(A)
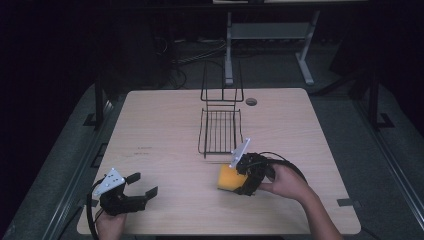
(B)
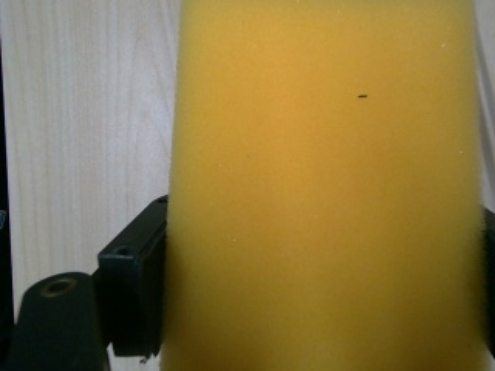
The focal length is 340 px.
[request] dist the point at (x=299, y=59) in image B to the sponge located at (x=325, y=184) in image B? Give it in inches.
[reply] 1.0
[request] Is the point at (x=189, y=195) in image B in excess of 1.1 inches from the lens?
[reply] Yes
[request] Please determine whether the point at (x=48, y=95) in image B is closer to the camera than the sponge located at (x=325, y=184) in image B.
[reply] No
